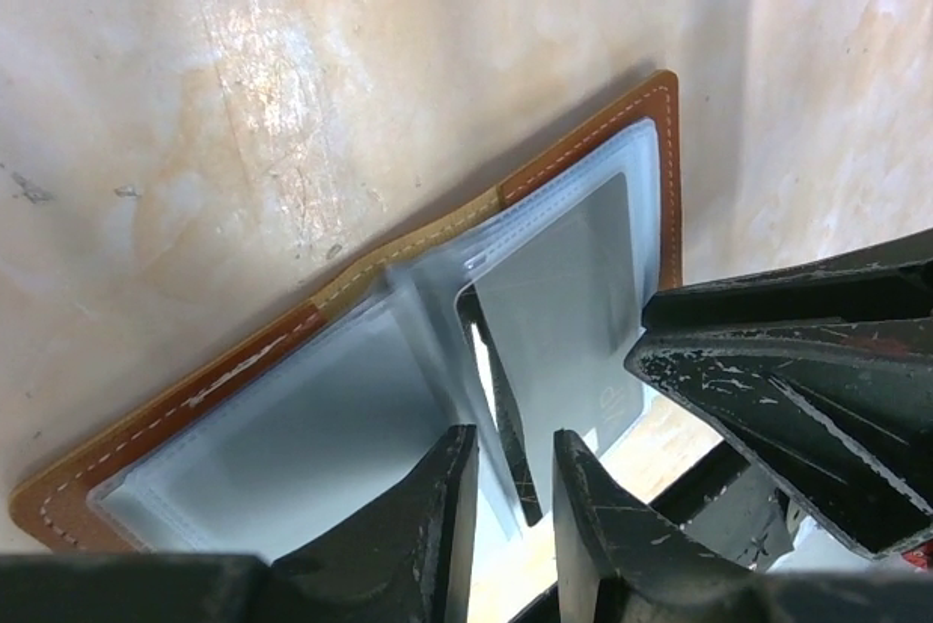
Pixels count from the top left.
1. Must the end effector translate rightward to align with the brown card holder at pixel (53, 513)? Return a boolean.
false
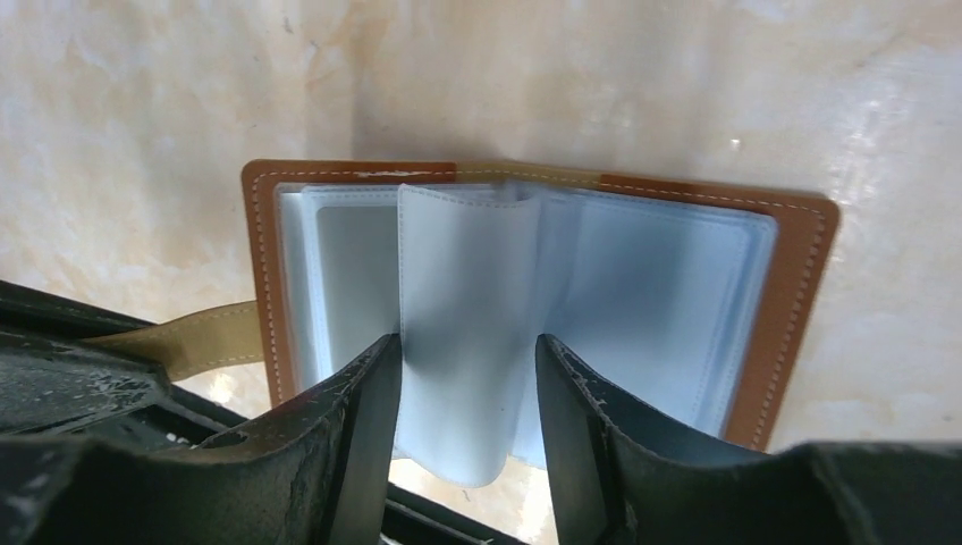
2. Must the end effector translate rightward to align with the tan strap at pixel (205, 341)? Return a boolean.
false
